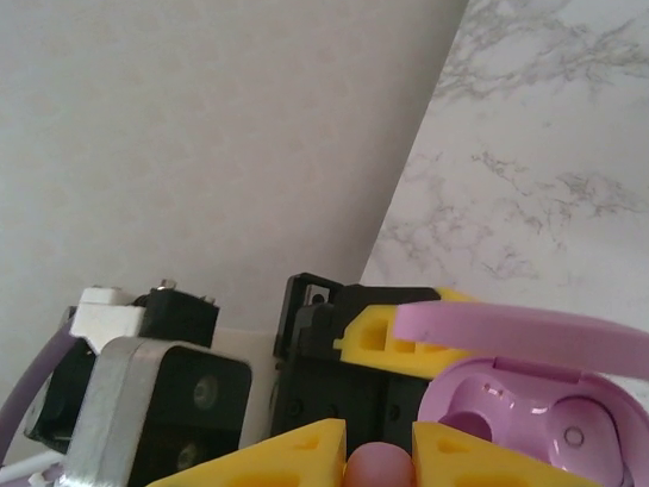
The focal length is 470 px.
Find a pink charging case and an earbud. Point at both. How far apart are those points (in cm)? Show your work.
Pink charging case: at (531, 394), depth ~ 11.2 cm
Earbud: at (584, 449), depth ~ 10.2 cm
Difference in the image plane ~ 1.2 cm
Depth difference = 11.2 - 10.2 = 1.0 cm
Total distance = sqrt(difference in the image plane**2 + depth difference**2) = sqrt(1.2**2 + 1.0**2) = 1.6 cm
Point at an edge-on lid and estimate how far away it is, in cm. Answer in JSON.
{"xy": [528, 335], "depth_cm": 8.2}
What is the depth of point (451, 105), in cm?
65.0
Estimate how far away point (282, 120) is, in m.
0.666
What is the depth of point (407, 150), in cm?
78.3
